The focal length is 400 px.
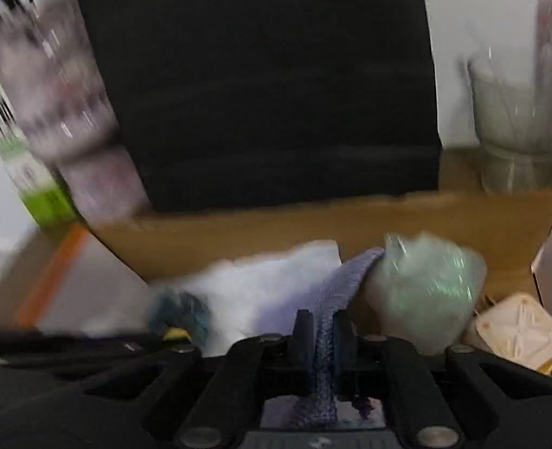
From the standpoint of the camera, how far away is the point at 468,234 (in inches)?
8.08

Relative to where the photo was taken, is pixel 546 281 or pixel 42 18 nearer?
pixel 546 281

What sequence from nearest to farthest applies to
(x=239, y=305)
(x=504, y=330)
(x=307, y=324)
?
(x=307, y=324), (x=504, y=330), (x=239, y=305)

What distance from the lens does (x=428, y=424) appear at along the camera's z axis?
57mm

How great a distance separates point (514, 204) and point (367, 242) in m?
0.087

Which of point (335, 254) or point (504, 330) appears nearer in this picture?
point (504, 330)

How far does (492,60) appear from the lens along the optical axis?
0.851 ft

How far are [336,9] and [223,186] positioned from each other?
16.9 cm

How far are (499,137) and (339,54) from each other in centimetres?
13.0

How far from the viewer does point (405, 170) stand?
267 mm

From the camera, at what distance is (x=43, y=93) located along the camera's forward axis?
29.2 cm

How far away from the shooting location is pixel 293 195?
31.2 cm

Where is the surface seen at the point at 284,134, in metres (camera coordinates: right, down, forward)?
(0.005, -0.064, 0.280)

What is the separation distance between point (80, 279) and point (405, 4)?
0.273m

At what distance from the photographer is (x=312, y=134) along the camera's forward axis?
273mm

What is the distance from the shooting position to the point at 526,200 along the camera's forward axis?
0.189 m

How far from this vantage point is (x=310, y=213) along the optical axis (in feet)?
0.726

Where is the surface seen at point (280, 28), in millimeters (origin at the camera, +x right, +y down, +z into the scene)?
(0, -122, 229)

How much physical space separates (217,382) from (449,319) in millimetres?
137

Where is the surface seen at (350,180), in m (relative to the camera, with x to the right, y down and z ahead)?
(0.054, -0.032, 0.287)

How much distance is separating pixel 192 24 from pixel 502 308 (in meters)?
0.255

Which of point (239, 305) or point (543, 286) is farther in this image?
point (239, 305)

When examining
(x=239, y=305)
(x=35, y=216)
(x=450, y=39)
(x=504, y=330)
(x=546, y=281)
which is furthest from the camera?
(x=35, y=216)
